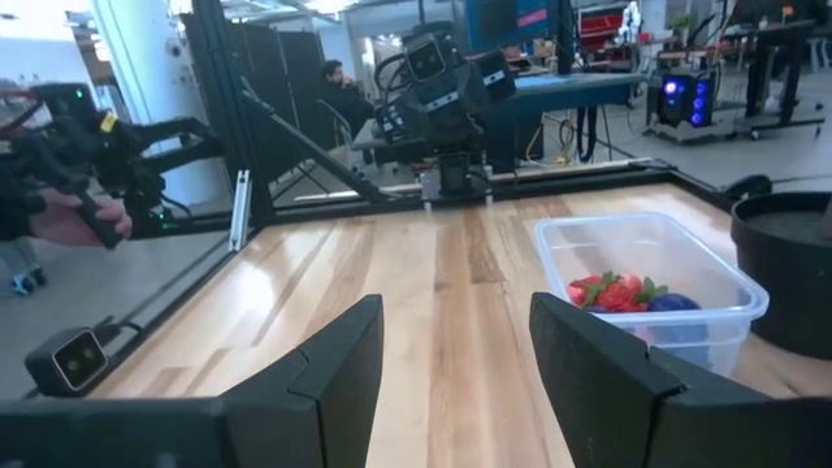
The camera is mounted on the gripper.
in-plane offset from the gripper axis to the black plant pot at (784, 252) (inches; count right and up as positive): (10, -2)
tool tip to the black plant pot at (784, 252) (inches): 12
